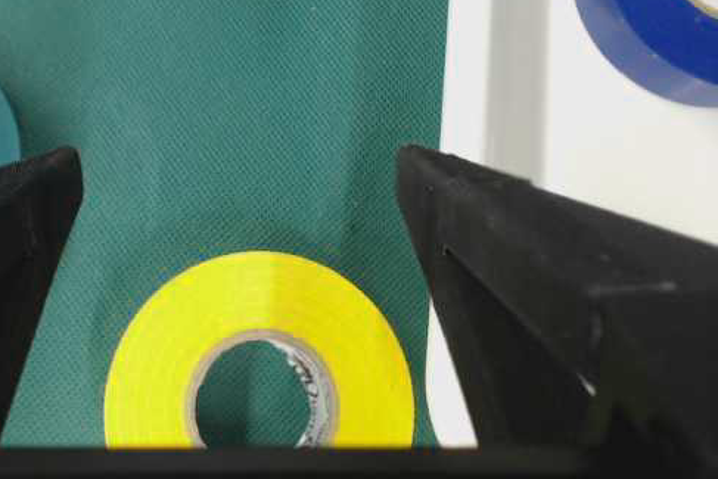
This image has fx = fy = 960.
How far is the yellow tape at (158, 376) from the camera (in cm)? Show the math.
True size ≈ 6.8 cm
Edges: (116, 350), (401, 348)
Size in pixels = sqrt((401 - 116)^2 + (350 - 348)^2) = 285 px
Distance from the camera = focal length * true size / size in pixels = 960 * 6.8 / 285 = 22.9 cm
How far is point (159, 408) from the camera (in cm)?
22.1
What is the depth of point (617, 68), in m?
0.270
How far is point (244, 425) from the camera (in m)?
0.240
